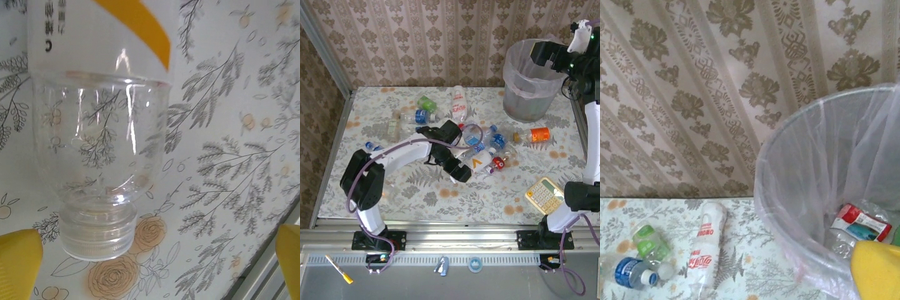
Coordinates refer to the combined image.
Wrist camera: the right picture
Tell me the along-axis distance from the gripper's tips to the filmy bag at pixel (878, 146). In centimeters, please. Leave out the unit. 31.4
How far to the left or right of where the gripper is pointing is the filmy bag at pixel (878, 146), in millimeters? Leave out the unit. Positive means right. 259
